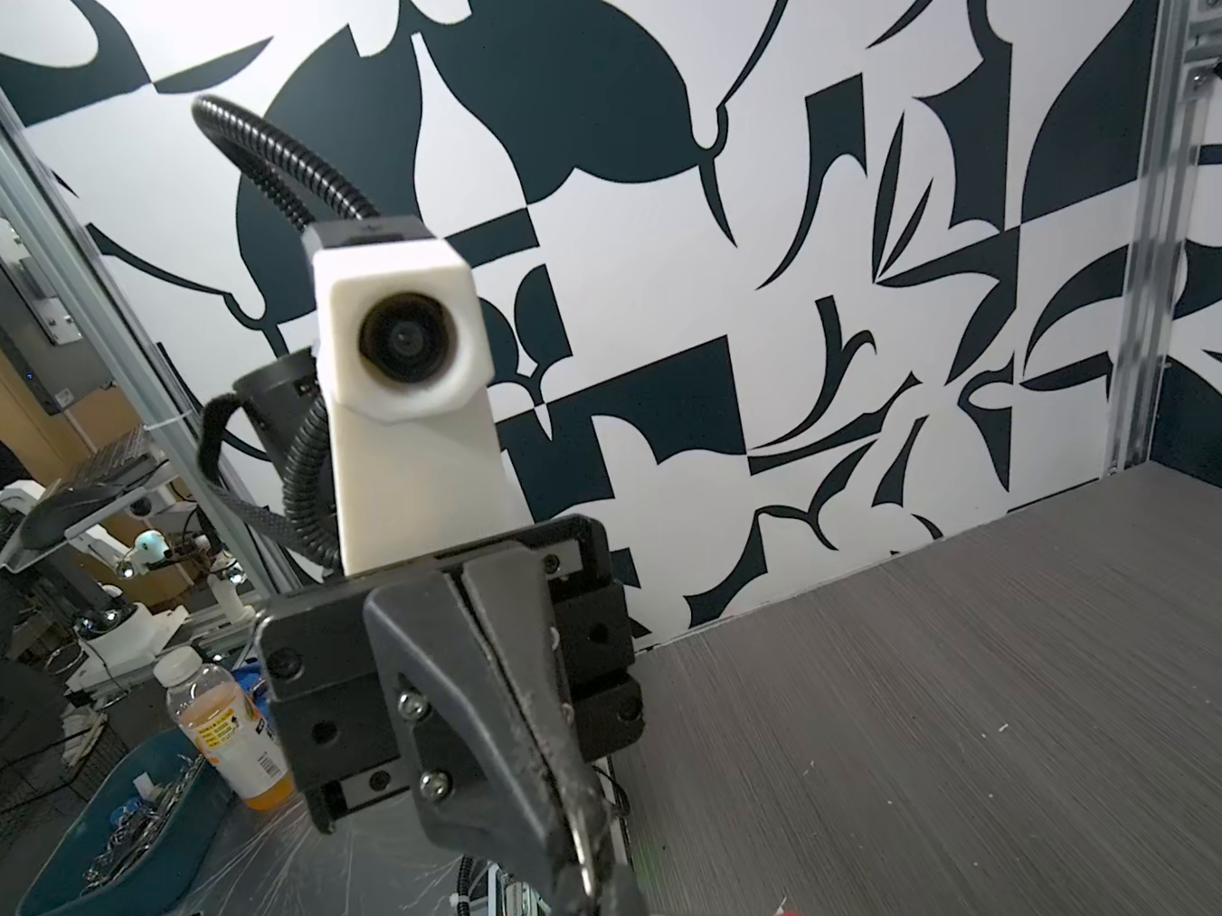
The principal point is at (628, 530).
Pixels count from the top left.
Give the position of the bottle in the camera frame (x right, y down, z forward), in m.
(-0.409, 0.159, 0.644)

